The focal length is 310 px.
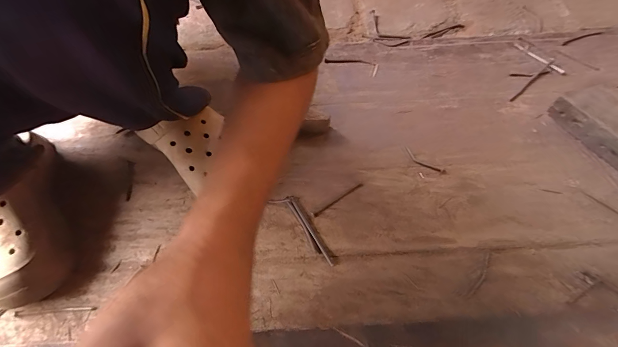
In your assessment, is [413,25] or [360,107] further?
[413,25]

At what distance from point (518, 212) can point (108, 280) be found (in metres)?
0.585

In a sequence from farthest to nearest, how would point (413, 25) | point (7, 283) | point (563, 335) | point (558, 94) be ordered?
point (413, 25)
point (558, 94)
point (7, 283)
point (563, 335)

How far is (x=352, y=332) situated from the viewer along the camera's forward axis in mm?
296

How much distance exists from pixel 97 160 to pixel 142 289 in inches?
19.06

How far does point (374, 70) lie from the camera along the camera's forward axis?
1.890 feet

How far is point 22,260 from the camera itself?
0.376 meters

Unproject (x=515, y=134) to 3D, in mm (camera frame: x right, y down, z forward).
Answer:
(340, -64, 516)

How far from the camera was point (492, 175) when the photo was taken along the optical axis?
19.20 inches

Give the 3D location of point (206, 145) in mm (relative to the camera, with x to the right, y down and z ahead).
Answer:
(-141, -39, 432)

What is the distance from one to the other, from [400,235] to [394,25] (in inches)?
16.82

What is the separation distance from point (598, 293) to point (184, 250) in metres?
0.517

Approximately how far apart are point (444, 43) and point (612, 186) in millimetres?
356

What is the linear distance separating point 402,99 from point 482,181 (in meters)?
0.185

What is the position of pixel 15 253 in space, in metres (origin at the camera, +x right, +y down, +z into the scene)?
(-0.352, 0.096, 0.377)

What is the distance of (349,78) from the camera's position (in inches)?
22.44

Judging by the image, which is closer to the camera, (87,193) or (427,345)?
(427,345)

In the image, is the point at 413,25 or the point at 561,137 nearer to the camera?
the point at 561,137

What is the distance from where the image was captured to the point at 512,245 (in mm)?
435

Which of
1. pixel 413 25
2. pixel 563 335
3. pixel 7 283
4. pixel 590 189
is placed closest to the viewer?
pixel 563 335

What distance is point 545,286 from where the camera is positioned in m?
0.412

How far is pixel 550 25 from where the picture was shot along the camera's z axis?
0.650 metres

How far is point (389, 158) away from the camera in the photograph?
50.2 centimetres
